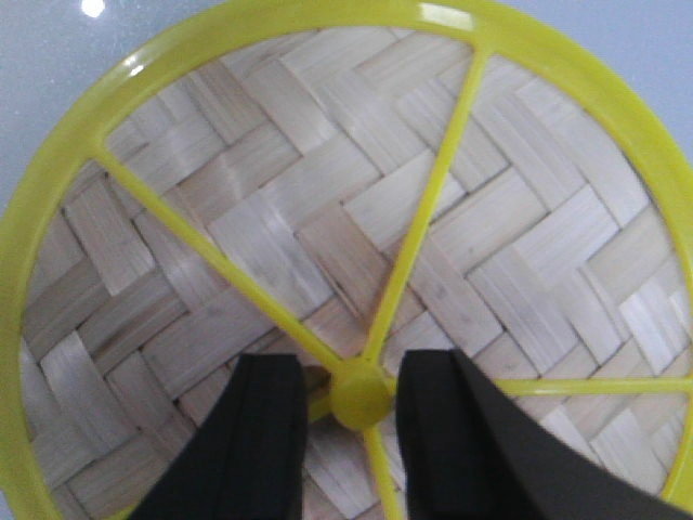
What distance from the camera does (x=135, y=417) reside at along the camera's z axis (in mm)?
144

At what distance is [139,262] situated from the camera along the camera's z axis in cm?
14.5

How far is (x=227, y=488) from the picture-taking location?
0.075 meters

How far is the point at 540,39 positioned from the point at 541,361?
9.0cm

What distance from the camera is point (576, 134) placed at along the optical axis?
0.150 meters

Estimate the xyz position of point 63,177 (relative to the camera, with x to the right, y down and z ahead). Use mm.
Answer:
(-80, -20, 154)

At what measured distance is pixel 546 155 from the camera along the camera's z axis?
148mm

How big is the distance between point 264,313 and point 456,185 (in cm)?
6.1

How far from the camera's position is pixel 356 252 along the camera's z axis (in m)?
0.138

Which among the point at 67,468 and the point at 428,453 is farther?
the point at 67,468

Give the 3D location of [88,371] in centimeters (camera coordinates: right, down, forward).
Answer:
(-7.0, 3.4, 14.7)

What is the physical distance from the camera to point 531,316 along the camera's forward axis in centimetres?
14.2

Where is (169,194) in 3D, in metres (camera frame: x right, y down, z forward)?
(-0.047, -0.014, 0.145)

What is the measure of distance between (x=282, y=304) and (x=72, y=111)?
85 millimetres

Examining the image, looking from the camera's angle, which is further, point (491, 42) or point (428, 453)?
point (491, 42)

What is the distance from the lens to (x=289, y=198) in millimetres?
141

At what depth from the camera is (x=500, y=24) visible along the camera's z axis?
0.503ft

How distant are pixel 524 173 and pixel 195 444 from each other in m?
0.108

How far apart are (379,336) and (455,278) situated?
0.025m

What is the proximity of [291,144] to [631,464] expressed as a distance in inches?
5.12
